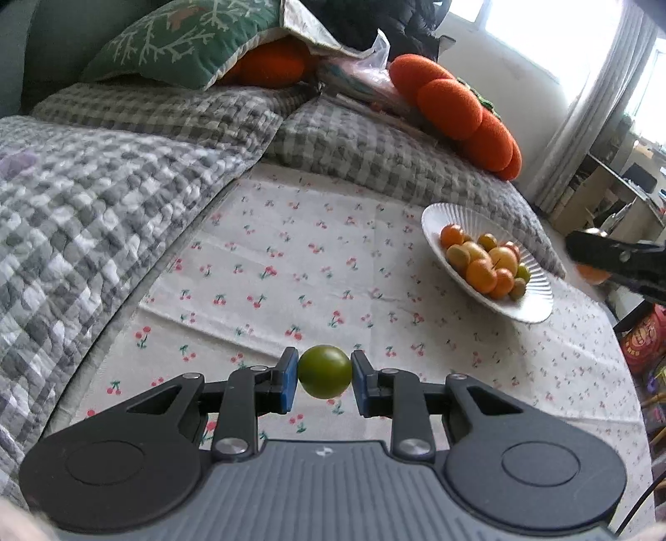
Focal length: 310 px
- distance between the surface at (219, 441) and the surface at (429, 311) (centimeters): 28.6
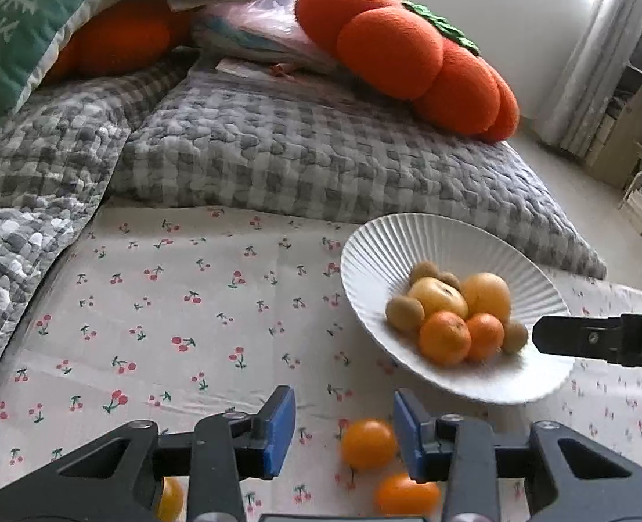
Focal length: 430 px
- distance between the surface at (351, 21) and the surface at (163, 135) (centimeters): 25.9
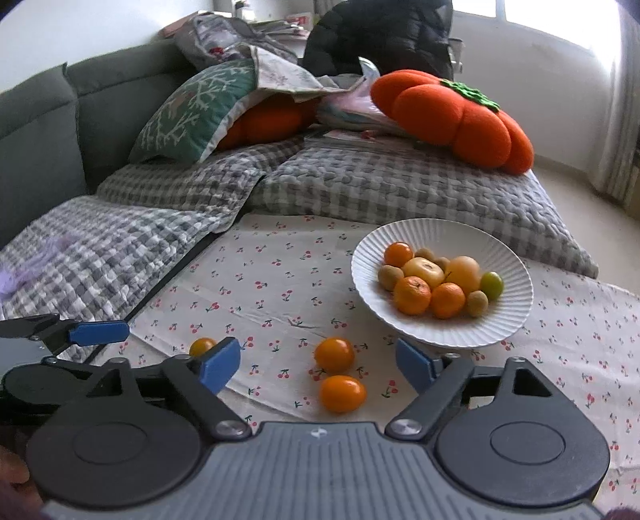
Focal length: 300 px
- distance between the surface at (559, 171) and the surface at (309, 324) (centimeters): 248.0
